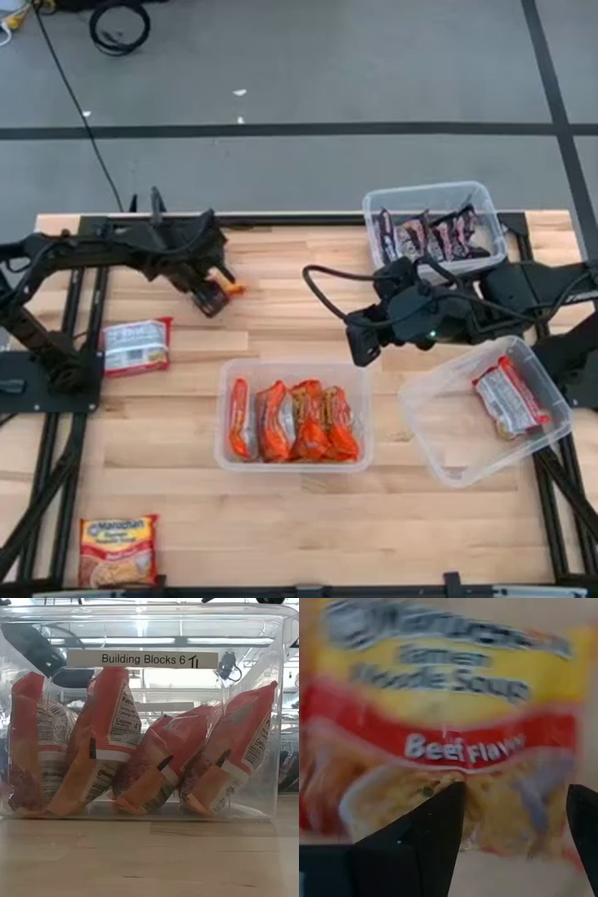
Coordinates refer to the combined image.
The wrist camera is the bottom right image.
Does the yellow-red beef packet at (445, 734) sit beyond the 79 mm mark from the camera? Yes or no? yes
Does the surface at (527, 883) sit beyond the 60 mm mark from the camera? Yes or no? yes
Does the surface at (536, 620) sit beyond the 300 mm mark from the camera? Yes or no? no
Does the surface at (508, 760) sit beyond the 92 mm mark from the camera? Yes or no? yes
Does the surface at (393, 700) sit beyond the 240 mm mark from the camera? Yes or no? no
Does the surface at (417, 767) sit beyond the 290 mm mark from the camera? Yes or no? no
